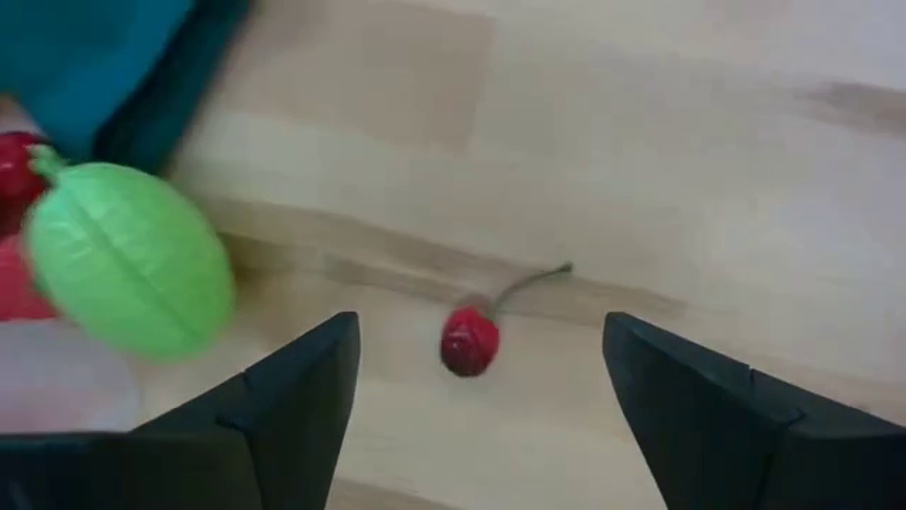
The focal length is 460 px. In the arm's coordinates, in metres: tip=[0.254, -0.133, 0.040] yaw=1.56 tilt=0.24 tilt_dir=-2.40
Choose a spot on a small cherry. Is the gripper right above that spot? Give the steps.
Small cherry: at (470, 340)
Going straight down, the gripper lands at: (507, 280)
Error right in the picture ≈ -0.011 m
Error up in the picture ≈ -0.015 m
Picture right, in the arm's axes = (cos(yaw), sin(yaw)) = (cos(1.56), sin(1.56)) = (0.011, 1.000)
Picture up, in the arm's axes = (-sin(yaw), cos(yaw)) = (-1.000, 0.011)
Move = error right × picture right + error up × picture up = -0.011 × (0.011, 1.000) + (-0.015) × (-1.000, 0.011) = (0.015, -0.011) m
New position = tip + move = (0.254, -0.133) + (0.015, -0.011) = (0.269, -0.144) m
Length of the move = √(0.015² + (-0.011)²) = 0.019 m
Lined up (within 0.02 m)? 0.019 < 0.02, so yes
